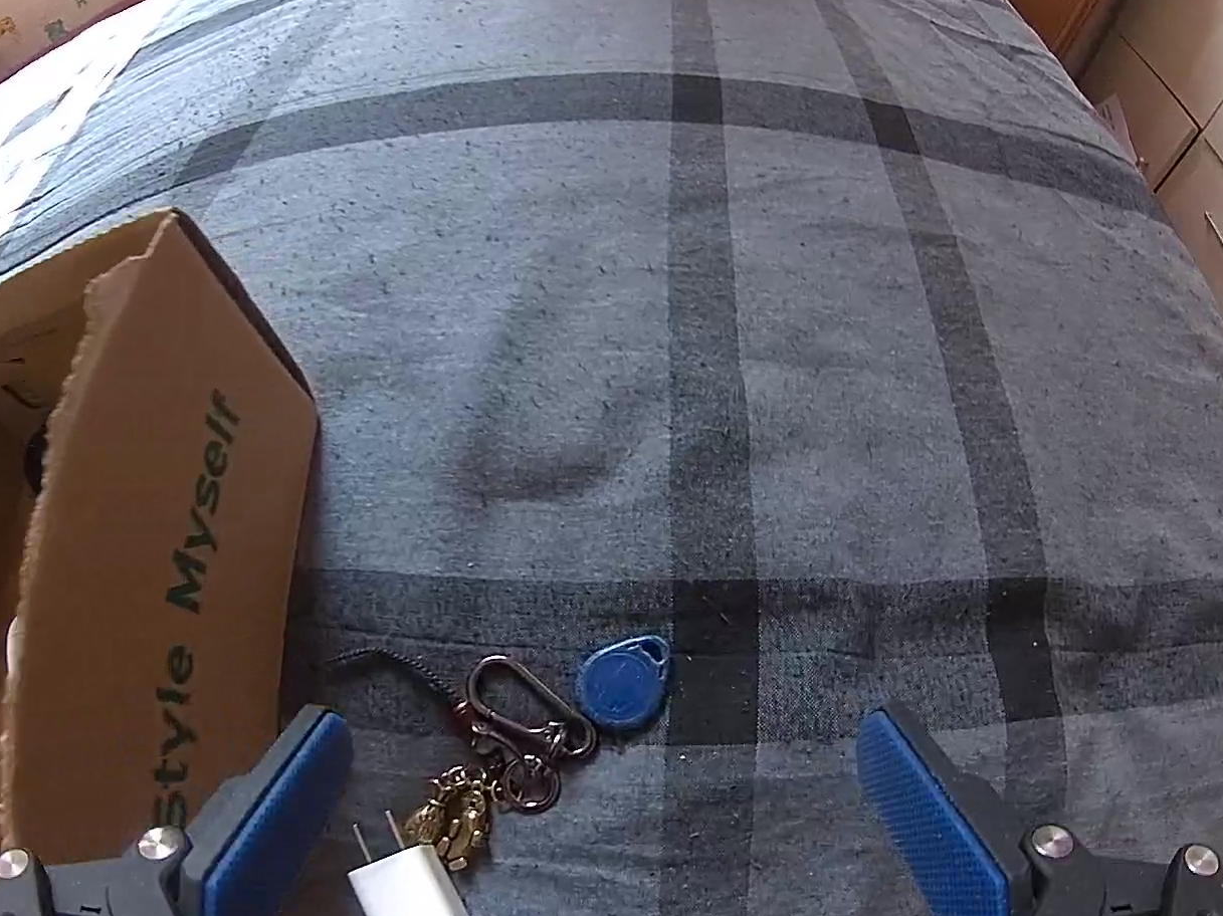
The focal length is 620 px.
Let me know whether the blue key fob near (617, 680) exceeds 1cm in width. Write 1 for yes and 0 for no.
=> 1
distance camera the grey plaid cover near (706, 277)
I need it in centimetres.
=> About 23.8cm
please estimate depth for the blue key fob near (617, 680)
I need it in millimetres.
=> About 190mm
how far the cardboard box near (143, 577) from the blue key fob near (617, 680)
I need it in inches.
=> About 5.6in
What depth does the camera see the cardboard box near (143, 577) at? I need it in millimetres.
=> About 124mm
